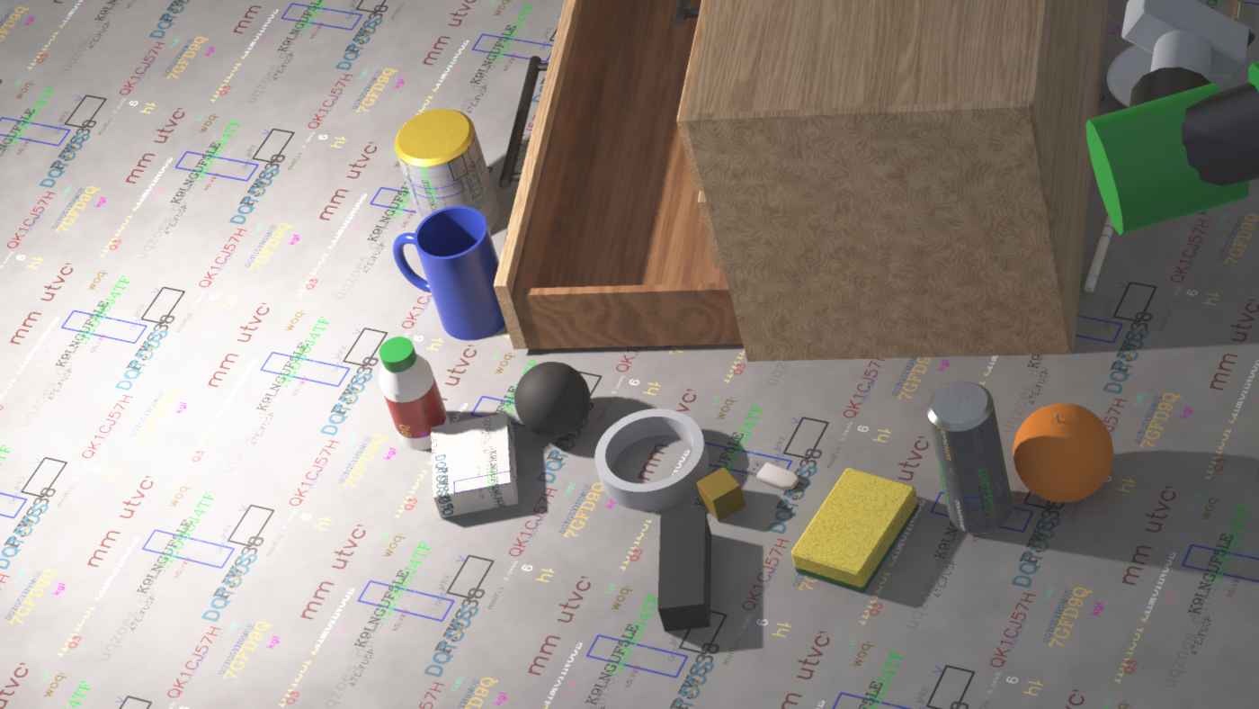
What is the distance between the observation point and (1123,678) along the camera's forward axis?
9.348 feet

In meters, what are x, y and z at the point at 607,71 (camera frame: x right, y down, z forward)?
(-0.021, -0.267, 3.451)

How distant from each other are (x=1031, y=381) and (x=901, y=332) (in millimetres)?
118

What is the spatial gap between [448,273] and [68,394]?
0.384 meters

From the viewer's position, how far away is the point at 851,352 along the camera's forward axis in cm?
313.8

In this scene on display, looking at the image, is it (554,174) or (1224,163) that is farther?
(554,174)

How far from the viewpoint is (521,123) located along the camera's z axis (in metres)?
3.357

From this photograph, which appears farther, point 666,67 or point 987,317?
point 666,67

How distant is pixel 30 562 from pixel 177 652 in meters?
0.190

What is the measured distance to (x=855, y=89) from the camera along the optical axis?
2.951 meters

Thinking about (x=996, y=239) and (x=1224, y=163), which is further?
(x=996, y=239)

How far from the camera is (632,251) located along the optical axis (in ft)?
10.745

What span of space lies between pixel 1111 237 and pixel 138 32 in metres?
1.046

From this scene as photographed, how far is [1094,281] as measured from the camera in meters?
3.142

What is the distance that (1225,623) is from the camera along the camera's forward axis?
2.867 meters

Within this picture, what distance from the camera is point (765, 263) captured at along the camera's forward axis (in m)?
3.073

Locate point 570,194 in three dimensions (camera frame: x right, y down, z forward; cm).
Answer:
(-5.4, -14.6, 334.0)
